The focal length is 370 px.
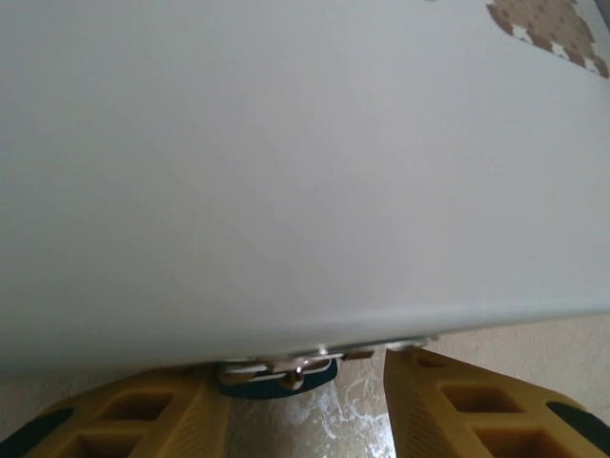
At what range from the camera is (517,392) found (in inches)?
2.61

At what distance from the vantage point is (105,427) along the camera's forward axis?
0.193 ft

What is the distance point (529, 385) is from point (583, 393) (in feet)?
0.433

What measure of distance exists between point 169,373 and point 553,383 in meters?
0.162

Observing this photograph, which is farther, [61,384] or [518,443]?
[61,384]

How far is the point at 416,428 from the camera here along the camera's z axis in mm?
70

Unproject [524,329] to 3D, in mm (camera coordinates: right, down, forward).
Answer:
(99, 45, 162)

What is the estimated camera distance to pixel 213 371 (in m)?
0.079

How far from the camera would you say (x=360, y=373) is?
120 mm

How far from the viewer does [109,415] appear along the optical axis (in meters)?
0.065

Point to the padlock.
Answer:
(281,368)

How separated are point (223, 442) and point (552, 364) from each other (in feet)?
0.490

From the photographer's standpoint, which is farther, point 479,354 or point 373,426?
point 479,354

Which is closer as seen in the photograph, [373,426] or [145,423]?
[145,423]

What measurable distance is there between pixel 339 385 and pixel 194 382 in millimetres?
57

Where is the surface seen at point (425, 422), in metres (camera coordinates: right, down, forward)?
(0.022, 0.034, 0.065)

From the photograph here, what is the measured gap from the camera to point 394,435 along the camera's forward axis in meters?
0.087

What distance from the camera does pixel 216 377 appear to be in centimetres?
8.0
